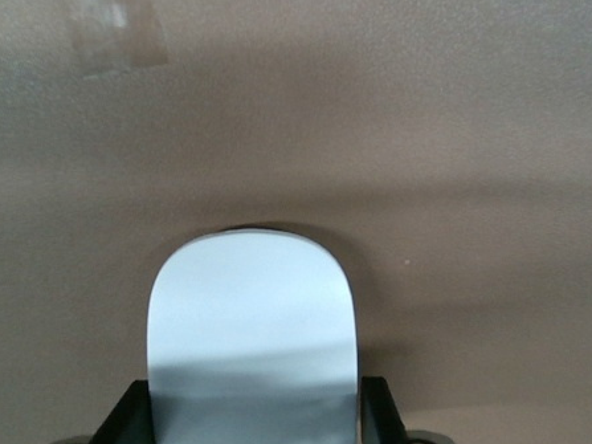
Relative to the camera, pixel (335, 114) sits at a depth of 13.8cm.
The white oval mouse at (254, 334) appears at a camera distance of 14.4cm.
The estimated depth of pixel (417, 231) from the camera is 14.9cm.
The distance between the lens and pixel (302, 343) is 14.5cm.
For pixel (448, 294) versus pixel (370, 41), closer to the camera is pixel (370, 41).
From the viewpoint of this photo, pixel (138, 66) is 13.4cm away.
Measured in 3D, the distance from pixel (302, 343) to the white oval mouse at (254, 334) is 1.4cm.
Pixel (231, 243) sits 14.0cm from the camera.
